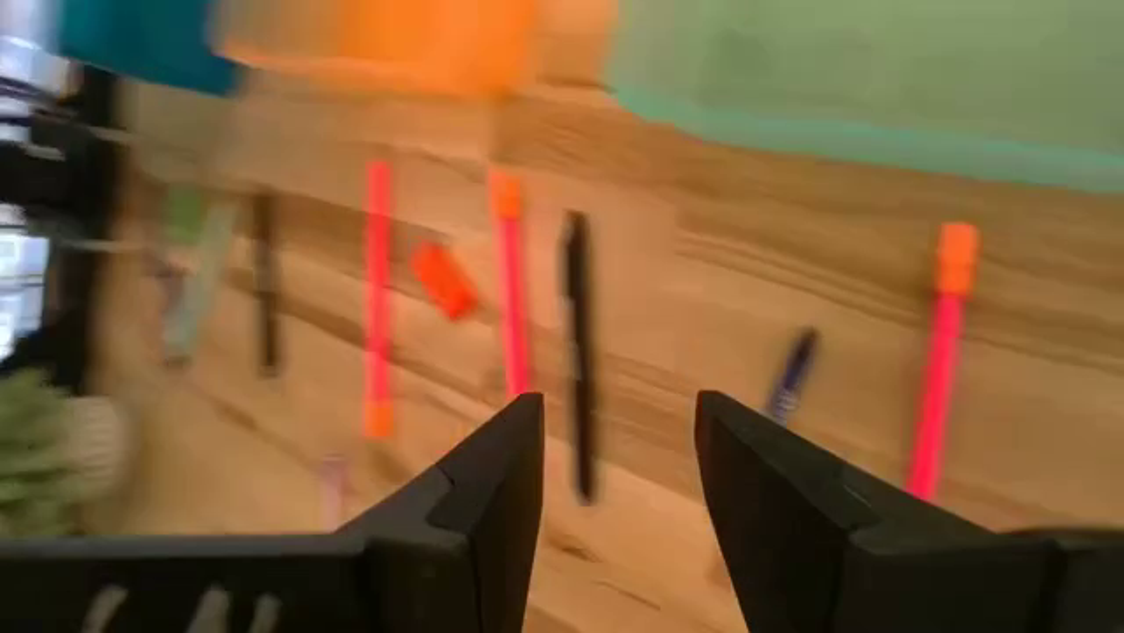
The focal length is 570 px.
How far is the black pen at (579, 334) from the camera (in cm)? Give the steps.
True size: about 14.7 cm
Opposite edges: (575, 211), (585, 501)
Size in the image = sqrt((585 - 575)^2 + (501 - 211)^2) = 290 px
Distance from the camera = focal length * true size / size in the image = 570 * 14.7 / 290 = 28.9 cm
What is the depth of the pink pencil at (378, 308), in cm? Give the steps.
True size: about 17.5 cm
Opposite edges: (378, 162), (378, 436)
Size in the image = 436 - 162 = 274 px
Distance from the camera = focal length * true size / size in the image = 570 * 17.5 / 274 = 36.4 cm
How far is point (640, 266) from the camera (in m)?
0.272
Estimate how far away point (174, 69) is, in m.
0.415
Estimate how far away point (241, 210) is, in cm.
44.4
